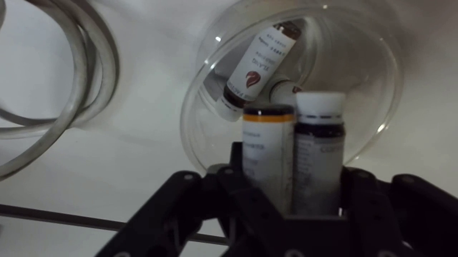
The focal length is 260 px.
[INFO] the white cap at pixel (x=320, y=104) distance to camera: 12.4 cm
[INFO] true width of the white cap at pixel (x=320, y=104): 2.1 cm
